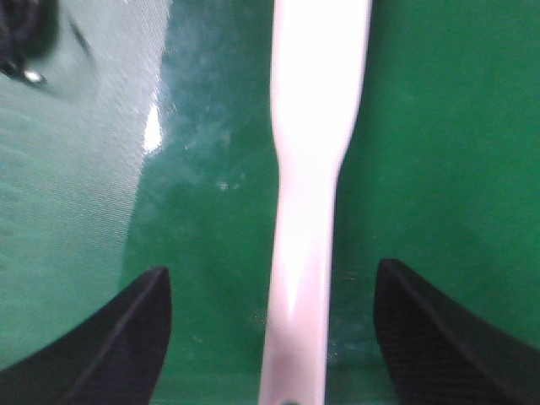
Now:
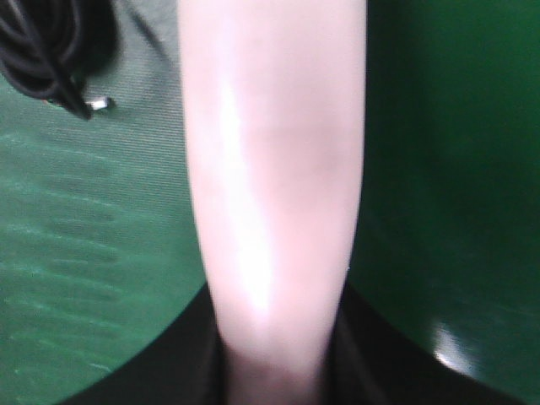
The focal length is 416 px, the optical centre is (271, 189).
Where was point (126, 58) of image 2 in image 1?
[60, 49]
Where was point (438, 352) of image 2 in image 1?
hidden
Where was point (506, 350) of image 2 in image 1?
hidden
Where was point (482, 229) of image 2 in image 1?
hidden
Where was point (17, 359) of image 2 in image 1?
out of view
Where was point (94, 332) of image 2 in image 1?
out of view
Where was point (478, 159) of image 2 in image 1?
hidden
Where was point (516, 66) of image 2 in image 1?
hidden
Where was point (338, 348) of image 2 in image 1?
on the gripper
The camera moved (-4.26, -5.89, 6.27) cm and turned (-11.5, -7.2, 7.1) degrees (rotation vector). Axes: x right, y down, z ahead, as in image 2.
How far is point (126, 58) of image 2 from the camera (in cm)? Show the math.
Same point in image 1: (60, 49)
Lens distortion: small
Without the rotation = (60, 49) rotated by (11.5, 7.2, -7.1) degrees = (87, -14)
Parallax in y = -14 - 58 = -72 px
Pixels from centre = -14 - 189 = -203 px
Depth = (focal length * move down - pixels from centre * move ahead) / parallax = (416 * (-5.89) - (-203) * 6.27) / (-72) = (-2450.24 - (-1272.81)) / (-72) = -1177.43 / (-72) = 16.4 cm
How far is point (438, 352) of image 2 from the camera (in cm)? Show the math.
Same point in image 1: hidden, so can't triangulate
Depth ≈ 18.8 cm
